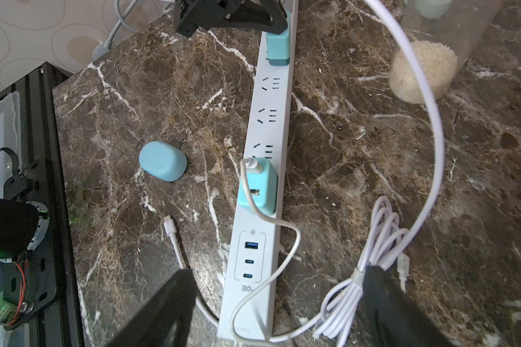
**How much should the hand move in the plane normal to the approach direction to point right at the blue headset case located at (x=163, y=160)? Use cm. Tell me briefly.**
The gripper should go 14.1 cm left and 6.3 cm down.

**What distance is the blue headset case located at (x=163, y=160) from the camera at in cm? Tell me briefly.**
Around 29.5 cm.

